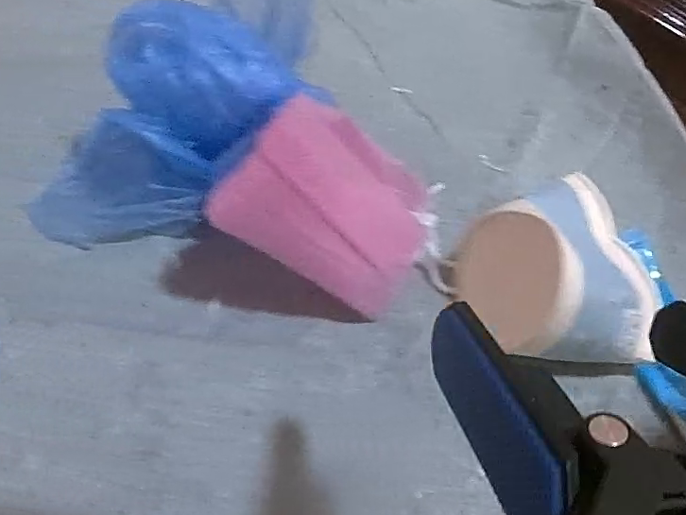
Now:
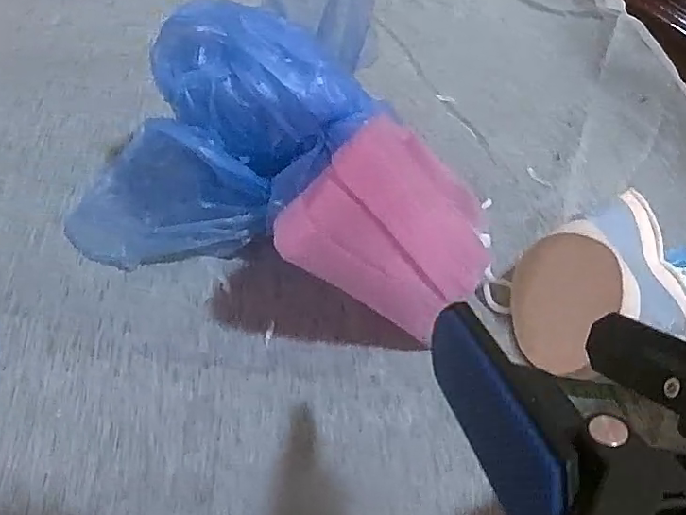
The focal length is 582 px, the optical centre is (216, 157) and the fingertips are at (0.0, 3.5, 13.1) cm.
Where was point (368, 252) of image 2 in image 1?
[300, 226]
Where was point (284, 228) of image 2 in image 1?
[221, 204]
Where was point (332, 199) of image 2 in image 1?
[261, 176]
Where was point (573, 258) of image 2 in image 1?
[512, 235]
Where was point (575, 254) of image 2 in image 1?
[514, 231]
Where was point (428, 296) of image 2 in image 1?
[361, 268]
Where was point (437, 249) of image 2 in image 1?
[368, 225]
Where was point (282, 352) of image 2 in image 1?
[229, 324]
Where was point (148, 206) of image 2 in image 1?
[105, 190]
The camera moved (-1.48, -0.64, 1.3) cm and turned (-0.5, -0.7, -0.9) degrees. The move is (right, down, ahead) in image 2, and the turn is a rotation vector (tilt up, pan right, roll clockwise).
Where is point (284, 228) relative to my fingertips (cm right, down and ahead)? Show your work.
In image 1: (221, 204)
Lens distortion: small
With the camera's turn undone = (221, 204) rotated by (0.5, 0.7, 0.9) degrees = (227, 199)
Disparity in x = 227 − 284 = -57 px
Pixels from centre = 227 − 216 = 11 px
Depth = (focal length × move right − pixels from centre × move ahead) / disparity = (582 × (-1.48) − 11 × 1.3) / (-57) = (-861.36 − 14.3) / (-57) = -875.66 / (-57) = 15.4 cm
Right of the camera = (x − centre x) × depth / focal length = (284 − 216) × 15.4 / 582 = 1.8 cm
Down from the camera = (y − centre y) × depth / focal length = (228 − 157) × 15.4 / 582 = 1.9 cm
Offset = (right, down, depth) − fingertips = (1.8, 1.9, 15.4) − (0.0, 3.5, 13.1) = (1.8, -1.6, 2.3) cm
Is that point where the fingertips would close? no
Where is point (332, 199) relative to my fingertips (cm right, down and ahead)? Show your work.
In image 1: (261, 176)
Lens distortion: small
With the camera's turn undone = (261, 176) rotated by (0.5, 0.7, 0.9) degrees = (268, 172)
Disparity in x = 268 − 332 = -64 px
Pixels from centre = 268 − 216 = 52 px
Depth = (focal length × move right − pixels from centre × move ahead) / disparity = (582 × (-1.48) − 52 × 1.3) / (-64) = (-861.36 − 67.6) / (-64) = -928.96 / (-64) = 14.5 cm
Right of the camera = (x − centre x) × depth / focal length = (332 − 216) × 14.5 / 582 = 2.9 cm
Down from the camera = (y − centre y) × depth / focal length = (199 − 157) × 14.5 / 582 = 1.0 cm
Offset = (right, down, depth) − fingertips = (2.9, 1.0, 14.5) − (0.0, 3.5, 13.1) = (2.9, -2.5, 1.4) cm
Is that point where the fingertips would close? no
